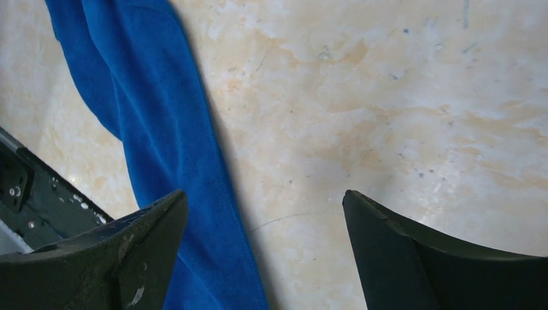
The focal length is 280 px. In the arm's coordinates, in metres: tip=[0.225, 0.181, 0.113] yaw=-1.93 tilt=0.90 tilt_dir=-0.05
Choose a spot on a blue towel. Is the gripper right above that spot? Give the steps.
Blue towel: at (120, 35)
Going straight down, the gripper lands at: (309, 177)
Error right in the picture ~ -0.193 m
Error up in the picture ~ 0.139 m
Picture right, in the arm's axes = (cos(yaw), sin(yaw)) = (cos(-1.93), sin(-1.93)) = (-0.352, -0.936)
Picture up, in the arm's axes = (-sin(yaw), cos(yaw)) = (0.936, -0.352)
Move = error right * picture right + error up * picture up = -0.193 * (-0.352, -0.936) + 0.139 * (0.936, -0.352) = (0.198, 0.132) m
Target = tip + move = (0.225, 0.181) + (0.198, 0.132) = (0.423, 0.313) m
Distance to move = sqrt(0.198**2 + 0.132**2) = 0.238 m
Lined up (within 0.02 m)? 0.238 >= 0.02, so no
